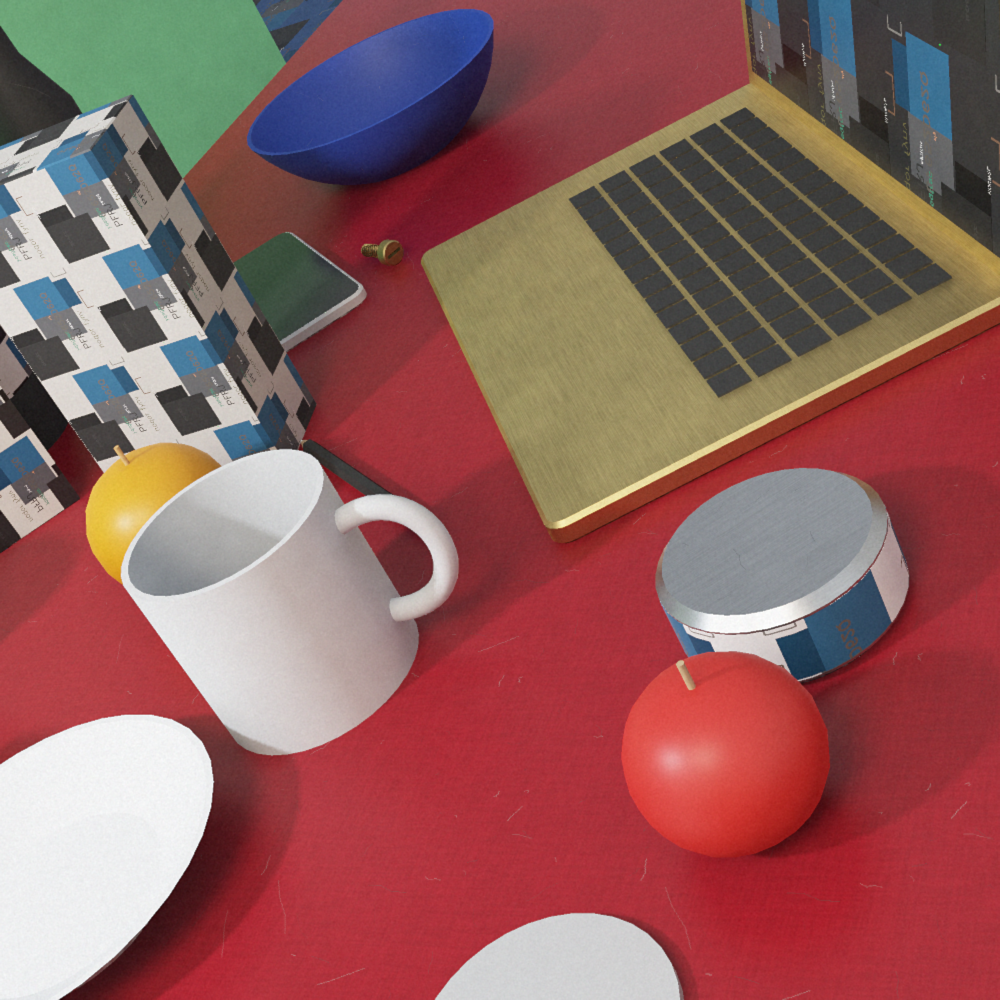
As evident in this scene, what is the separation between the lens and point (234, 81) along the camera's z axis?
1.882 m

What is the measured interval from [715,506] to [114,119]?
0.356 meters

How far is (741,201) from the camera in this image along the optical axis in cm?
84.3

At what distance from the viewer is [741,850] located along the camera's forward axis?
0.500m

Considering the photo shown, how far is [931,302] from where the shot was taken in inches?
27.51

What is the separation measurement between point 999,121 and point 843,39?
161 mm

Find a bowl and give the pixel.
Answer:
(377, 94)

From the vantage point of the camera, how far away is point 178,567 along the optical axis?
689 mm

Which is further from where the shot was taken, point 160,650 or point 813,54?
point 813,54

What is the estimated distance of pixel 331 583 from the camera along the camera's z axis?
25.07 inches

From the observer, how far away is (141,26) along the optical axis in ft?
5.770

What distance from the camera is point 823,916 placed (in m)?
0.490

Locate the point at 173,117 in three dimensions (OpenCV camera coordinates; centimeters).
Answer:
(-35.1, -41.1, 178.7)

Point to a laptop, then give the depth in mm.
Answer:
(742,257), 797 mm

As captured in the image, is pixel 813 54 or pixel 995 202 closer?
pixel 995 202

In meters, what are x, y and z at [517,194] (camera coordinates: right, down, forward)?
(0.011, -0.184, 1.004)

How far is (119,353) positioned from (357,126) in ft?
1.401

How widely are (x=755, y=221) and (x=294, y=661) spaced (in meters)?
0.340
